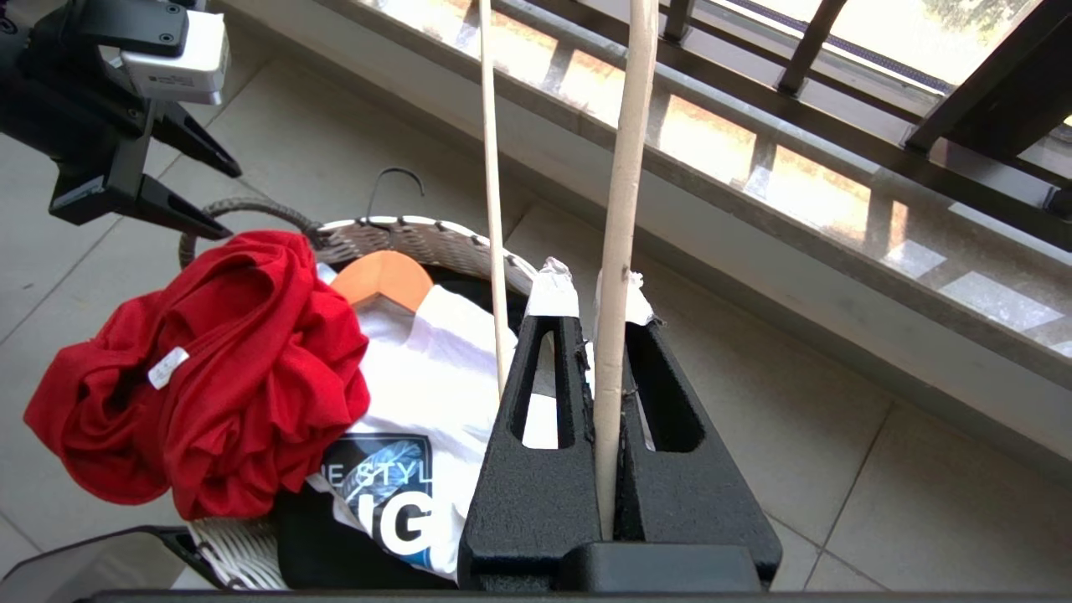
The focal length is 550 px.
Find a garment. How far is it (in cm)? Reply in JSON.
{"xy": [221, 432], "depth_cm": 37.2}
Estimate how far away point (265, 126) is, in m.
0.957
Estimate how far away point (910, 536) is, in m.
0.674
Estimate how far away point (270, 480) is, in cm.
40.9
